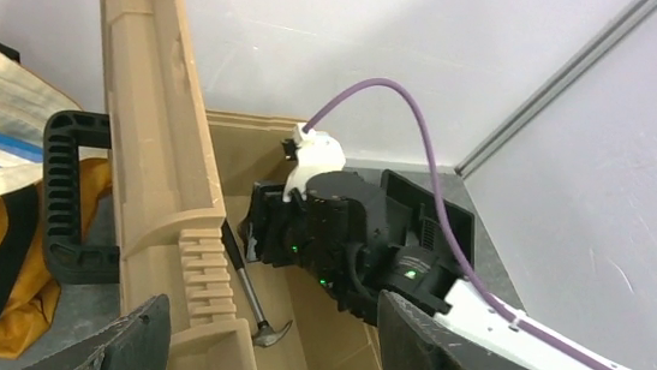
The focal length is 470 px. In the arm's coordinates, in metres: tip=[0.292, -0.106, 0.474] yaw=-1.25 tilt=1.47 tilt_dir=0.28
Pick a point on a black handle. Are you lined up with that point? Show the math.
Black handle: pixel (75, 209)
Where the gripper would land, going straight down: (231, 358)
Offset right in the picture: about -0.086 m
Offset up in the picture: about 0.135 m
Picture right, in the arm's axes = (cos(yaw), sin(yaw)) = (cos(-1.25), sin(-1.25)) = (0.315, -0.949)
Picture up, in the arm's axes = (-sin(yaw), cos(yaw)) = (0.949, 0.315)
Move = offset right * picture right + offset up * picture up = -0.086 * (0.315, -0.949) + 0.135 * (0.949, 0.315) = (0.101, 0.124) m
Goal = tip + move = (0.292, -0.106) + (0.101, 0.124) = (0.393, 0.018) m
Distance to move = sqrt(0.101^2 + 0.124^2) = 0.160 m
Lined up (within 0.02 m)? 0.160 >= 0.02, so no
